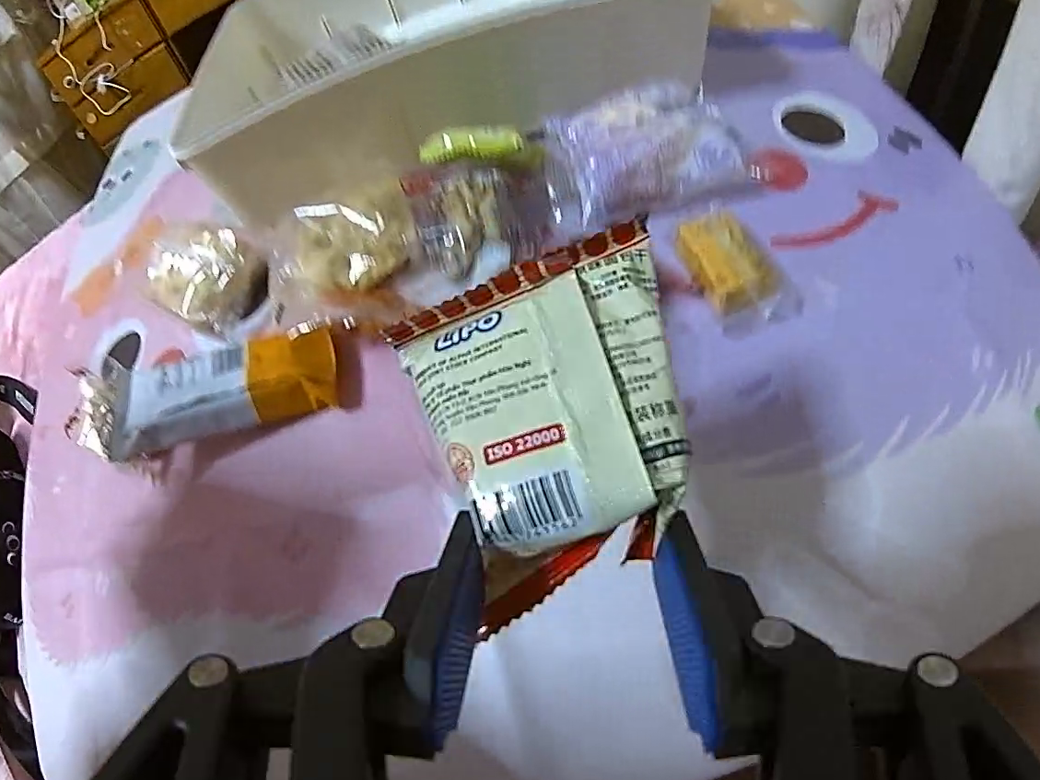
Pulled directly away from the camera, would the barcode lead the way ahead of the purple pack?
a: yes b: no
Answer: b
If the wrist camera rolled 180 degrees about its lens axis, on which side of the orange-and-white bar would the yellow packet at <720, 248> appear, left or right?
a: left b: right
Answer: a
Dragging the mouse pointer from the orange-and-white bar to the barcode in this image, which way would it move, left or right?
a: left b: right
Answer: b
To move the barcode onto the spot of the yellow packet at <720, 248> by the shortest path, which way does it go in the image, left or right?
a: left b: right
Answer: b
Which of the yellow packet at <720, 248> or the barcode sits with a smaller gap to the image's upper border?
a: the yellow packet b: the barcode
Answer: a
